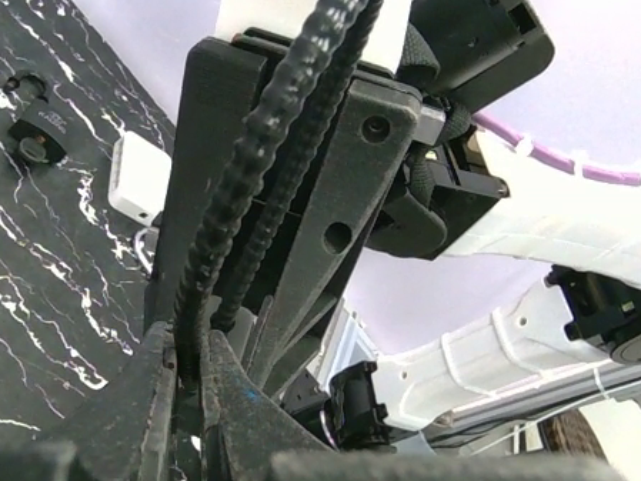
Give the depth of the point at 546,366 relative to the camera. In millimetres, please. Digits only. 532
For this image, is the point at 520,216 less than 500 mm away from the camera? Reply YES or NO. YES
Which lies at the greater depth: the point at 491,373 or the point at 16,413? point at 491,373
How far apart are the point at 319,36 and the point at 546,366 in real space, point to point? In millimetres, please. Digits only. 483
How far are the point at 520,216 and the point at 611,224 from each other? In millimetres, please. Digits only. 69
